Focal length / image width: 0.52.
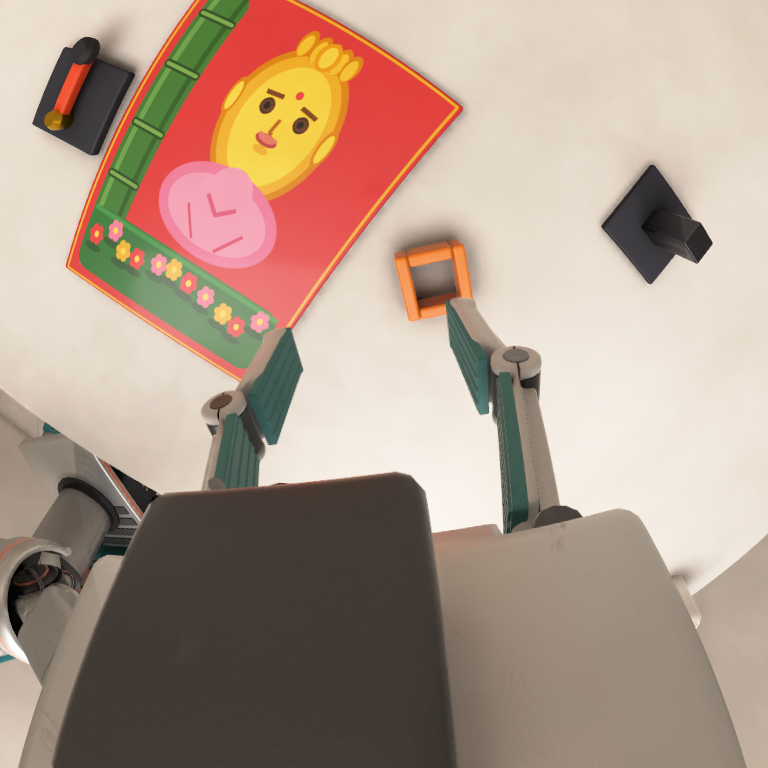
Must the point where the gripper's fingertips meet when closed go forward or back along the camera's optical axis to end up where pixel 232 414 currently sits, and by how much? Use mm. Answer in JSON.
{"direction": "back", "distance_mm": 47}

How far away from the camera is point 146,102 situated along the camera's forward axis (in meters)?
0.247

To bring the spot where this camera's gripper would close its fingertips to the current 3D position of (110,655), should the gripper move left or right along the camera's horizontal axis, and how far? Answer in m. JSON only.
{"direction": "left", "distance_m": 0.017}

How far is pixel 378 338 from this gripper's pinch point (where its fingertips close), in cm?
21.3

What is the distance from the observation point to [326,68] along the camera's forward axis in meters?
0.248

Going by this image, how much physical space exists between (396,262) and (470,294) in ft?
0.230

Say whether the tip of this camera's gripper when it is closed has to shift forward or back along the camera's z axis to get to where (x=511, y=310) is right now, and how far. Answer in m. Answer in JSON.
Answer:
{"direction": "forward", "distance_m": 0.196}

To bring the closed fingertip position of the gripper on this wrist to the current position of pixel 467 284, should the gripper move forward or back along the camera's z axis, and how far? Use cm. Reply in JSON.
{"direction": "forward", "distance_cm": 15.7}

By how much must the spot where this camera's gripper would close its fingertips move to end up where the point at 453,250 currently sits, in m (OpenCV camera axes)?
(0.063, -0.097, 0.142)

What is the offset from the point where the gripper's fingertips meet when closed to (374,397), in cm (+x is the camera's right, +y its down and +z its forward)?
(-0.4, 2.8, 24.6)

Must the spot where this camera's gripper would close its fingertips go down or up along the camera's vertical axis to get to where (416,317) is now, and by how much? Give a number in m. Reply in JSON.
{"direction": "up", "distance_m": 0.044}

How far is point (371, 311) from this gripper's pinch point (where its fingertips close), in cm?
20.4

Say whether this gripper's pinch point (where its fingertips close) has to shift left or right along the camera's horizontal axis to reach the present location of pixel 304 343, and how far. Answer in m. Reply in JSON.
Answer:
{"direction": "left", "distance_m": 0.072}

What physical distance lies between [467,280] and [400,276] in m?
0.057

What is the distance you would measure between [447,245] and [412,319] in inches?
2.82

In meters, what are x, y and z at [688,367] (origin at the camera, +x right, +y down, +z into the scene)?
(0.388, -0.021, 0.404)

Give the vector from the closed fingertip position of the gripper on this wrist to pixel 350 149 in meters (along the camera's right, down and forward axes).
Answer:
(-0.022, -0.178, 0.114)

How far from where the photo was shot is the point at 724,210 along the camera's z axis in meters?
0.299

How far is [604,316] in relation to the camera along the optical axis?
1.216ft

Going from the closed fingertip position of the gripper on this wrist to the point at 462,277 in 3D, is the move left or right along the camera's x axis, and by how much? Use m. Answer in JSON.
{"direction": "right", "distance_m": 0.072}
